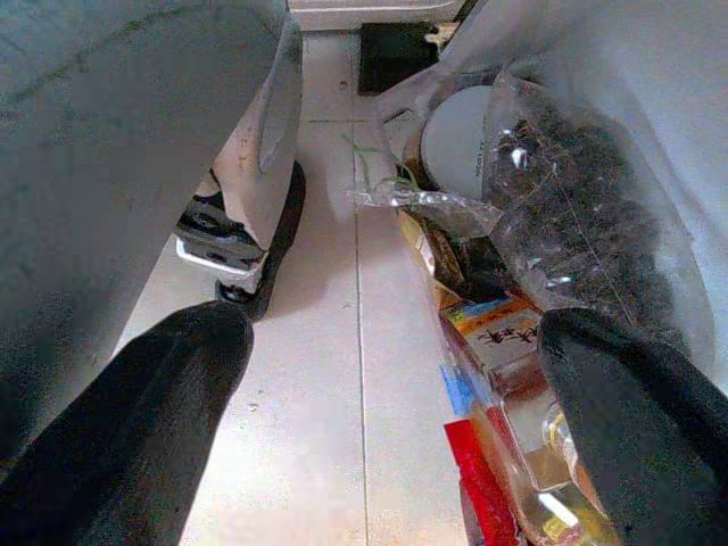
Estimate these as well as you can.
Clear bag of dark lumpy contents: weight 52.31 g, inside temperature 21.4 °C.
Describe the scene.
Two dark gripper fingers reach in over a pale floor with thin seam lines. On the right is a clear plastic bag of dark, lumpy contents, along with colorful packages. On the left are a large grey surface and a pale object with black parts.

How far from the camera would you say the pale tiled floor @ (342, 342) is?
Looks like 0.575 m.

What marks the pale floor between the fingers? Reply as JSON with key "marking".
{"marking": "thin straight seam lines"}

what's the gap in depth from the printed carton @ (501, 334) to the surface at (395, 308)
The surface at (395, 308) sits 0.237 m further back.

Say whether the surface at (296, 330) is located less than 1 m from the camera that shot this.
yes

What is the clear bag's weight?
52.31 g

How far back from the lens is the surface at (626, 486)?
The surface at (626, 486) sits about 0.077 m away.

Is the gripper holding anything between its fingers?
No, nothing is held.

